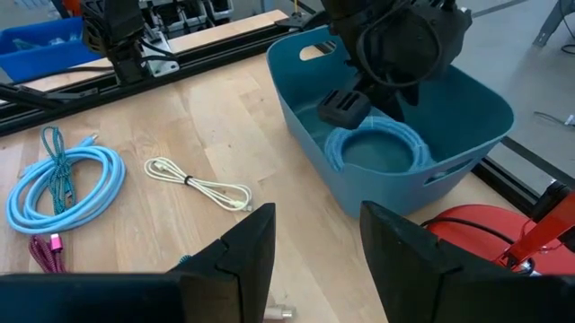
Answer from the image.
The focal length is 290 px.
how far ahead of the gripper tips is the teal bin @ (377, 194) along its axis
150 mm

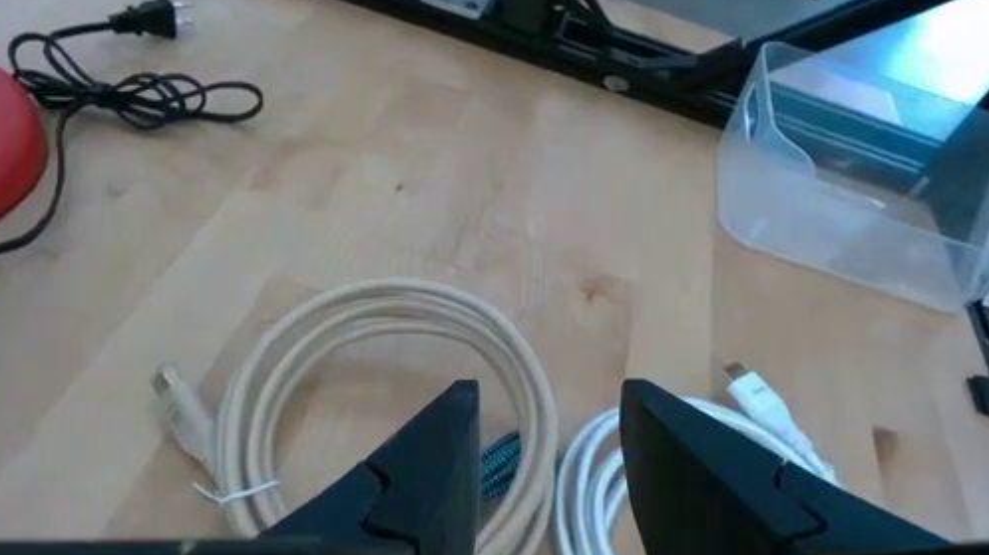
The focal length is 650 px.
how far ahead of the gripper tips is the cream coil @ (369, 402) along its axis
161 mm

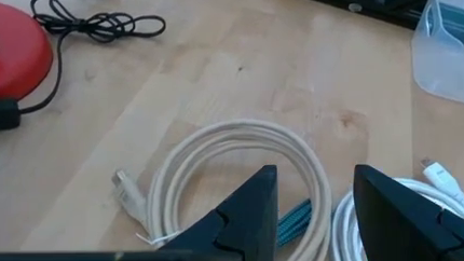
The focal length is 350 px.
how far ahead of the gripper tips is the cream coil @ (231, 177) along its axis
168 mm

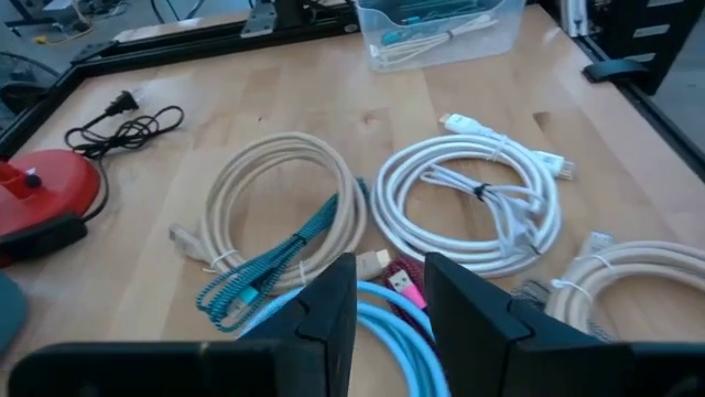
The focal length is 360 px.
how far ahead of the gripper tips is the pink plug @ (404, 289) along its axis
105 mm

